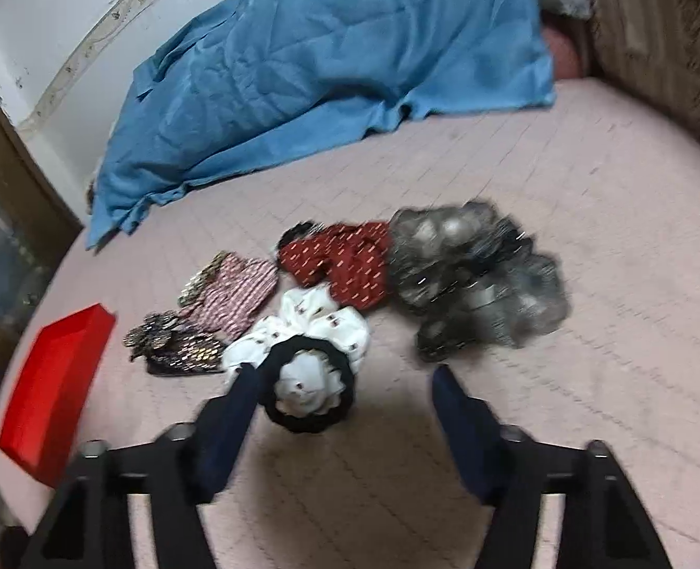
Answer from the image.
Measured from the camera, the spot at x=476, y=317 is 124 millimetres away.
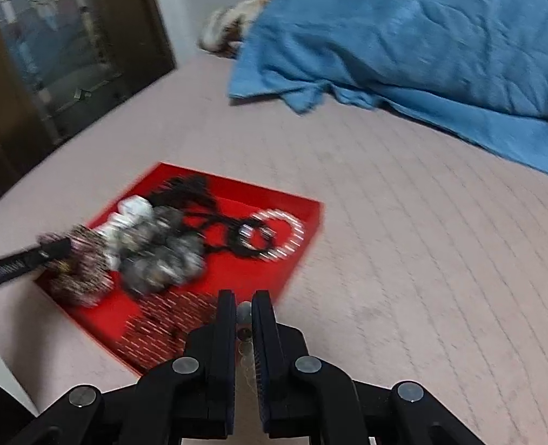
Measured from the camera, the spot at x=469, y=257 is 307 millimetres away.
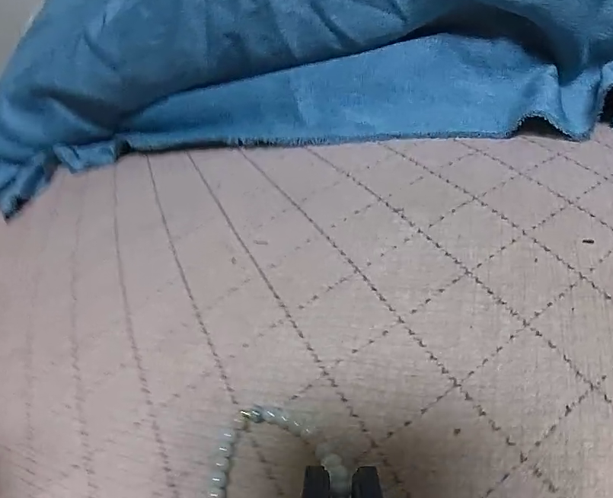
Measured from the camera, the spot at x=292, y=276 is 206 millimetres away.
